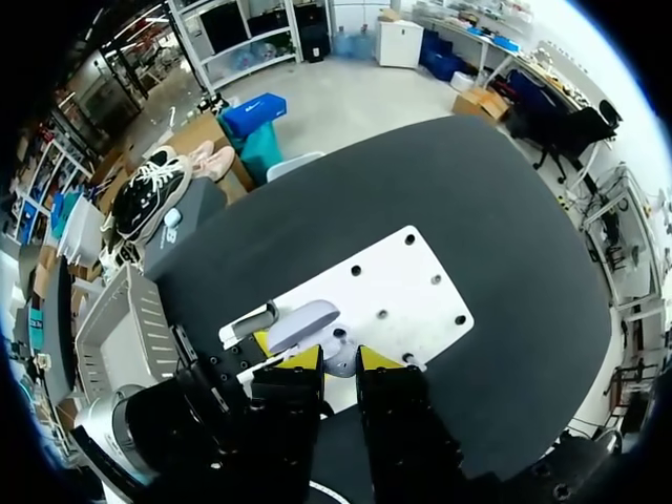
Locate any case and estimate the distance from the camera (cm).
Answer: x=310, y=324, 11.6 centimeters
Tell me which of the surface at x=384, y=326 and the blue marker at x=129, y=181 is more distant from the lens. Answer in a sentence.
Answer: This photo doesn't show any blue marker.
